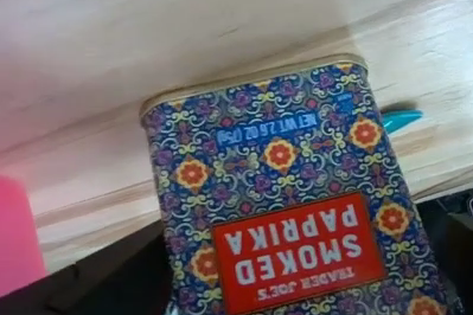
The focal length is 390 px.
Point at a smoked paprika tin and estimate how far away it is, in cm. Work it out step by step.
Position in the image: (311, 295)
Edge pixels: (169, 252), (410, 198)
Size in pixels = √((410 − 169)² + (252 − 198)²) = 247 px
Real size ≈ 5.7 cm
Distance from the camera = focal length × real size ÷ size in pixels = 390 × 5.7 ÷ 247 = 9.0 cm
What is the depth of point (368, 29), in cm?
9.8
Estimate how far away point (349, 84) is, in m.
0.100
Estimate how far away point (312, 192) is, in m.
0.091
